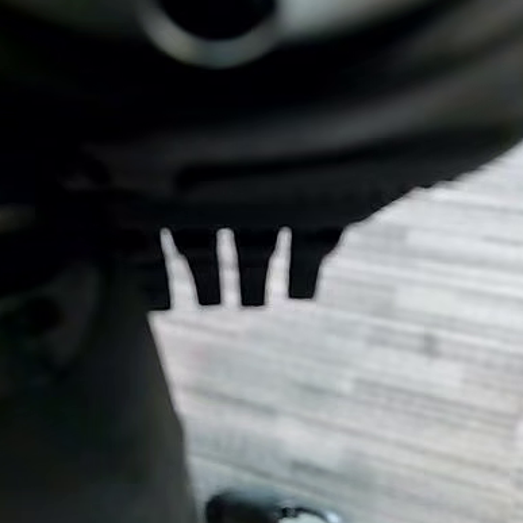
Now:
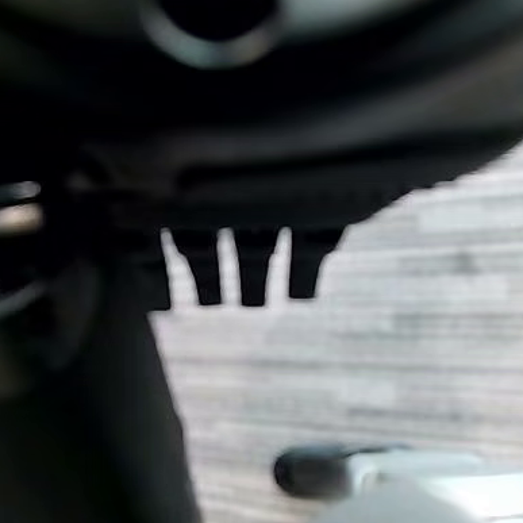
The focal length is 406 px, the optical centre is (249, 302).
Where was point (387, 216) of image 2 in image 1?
[367, 281]
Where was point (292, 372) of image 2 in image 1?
[246, 412]
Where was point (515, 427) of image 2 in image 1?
[444, 513]
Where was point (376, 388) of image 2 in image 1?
[323, 446]
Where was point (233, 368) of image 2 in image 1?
[188, 395]
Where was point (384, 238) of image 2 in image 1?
[361, 303]
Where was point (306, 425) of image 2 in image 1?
[247, 468]
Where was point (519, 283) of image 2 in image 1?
[474, 375]
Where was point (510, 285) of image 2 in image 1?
[466, 376]
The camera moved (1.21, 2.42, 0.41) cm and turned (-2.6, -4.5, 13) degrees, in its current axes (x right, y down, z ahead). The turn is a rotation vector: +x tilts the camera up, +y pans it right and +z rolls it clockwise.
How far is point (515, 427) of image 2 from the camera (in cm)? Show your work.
In image 1: (444, 513)
Lens distortion: small
With the camera's turn undone = (444, 513) rotated by (2.6, 4.5, -13) degrees = (523, 446)
Disparity in y = 446 - 427 = 19 px
Pixels from centre = 446 - 302 = 144 px
Depth = (focal length × move down - pixels from centre × move ahead) / disparity = (406 × 2.42 - 144 × 0.41) / 19 = (982.52 - 59.04) / 19 = 923.48 / 19 = 48.6 cm
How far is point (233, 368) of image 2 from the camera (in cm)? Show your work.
In image 1: (188, 395)
Lens distortion: small
With the camera's turn undone = (188, 395) rotated by (2.6, 4.5, -13) degrees = (240, 383)
Disparity in y = 383 - 368 = 15 px
Pixels from centre = 383 - 302 = 81 px
Depth = (focal length × move down - pixels from centre × move ahead) / disparity = (406 × 2.42 - 81 × 0.41) / 15 = (982.52 - 33.21) / 15 = 949.31 / 15 = 63.3 cm
